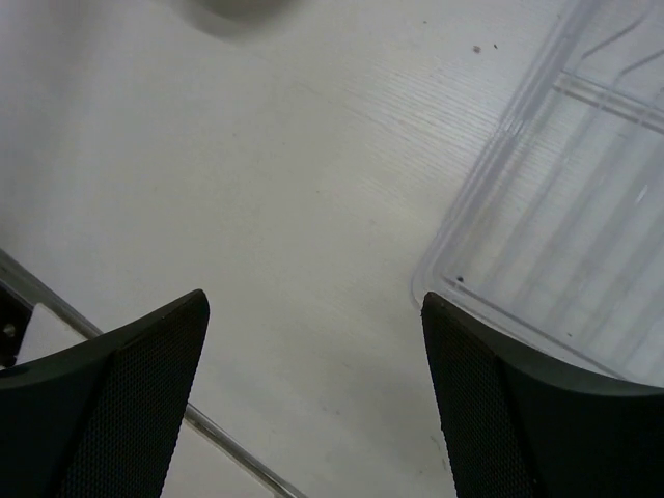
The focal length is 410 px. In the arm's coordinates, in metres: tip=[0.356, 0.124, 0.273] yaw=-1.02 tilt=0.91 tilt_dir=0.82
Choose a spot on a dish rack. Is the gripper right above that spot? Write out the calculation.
Dish rack: at (547, 248)
Going straight down, the gripper lands at: (412, 267)
Offset right in the image ≈ 0.118 m
Offset up in the image ≈ 0.019 m
Image right, in the arm's axes = (cos(yaw), sin(yaw)) = (cos(-1.02), sin(-1.02)) = (0.523, -0.852)
Image up, in the arm's axes = (-sin(yaw), cos(yaw)) = (0.852, 0.523)
Move = offset right * image right + offset up * image up = 0.118 * (0.523, -0.852) + 0.019 * (0.852, 0.523) = (0.078, -0.091) m
Goal = tip + move = (0.356, 0.124) + (0.078, -0.091) = (0.434, 0.033) m
Distance to move = sqrt(0.078^2 + (-0.091)^2) = 0.120 m
Lined up (within 0.02 m)? 0.120 >= 0.02, so no
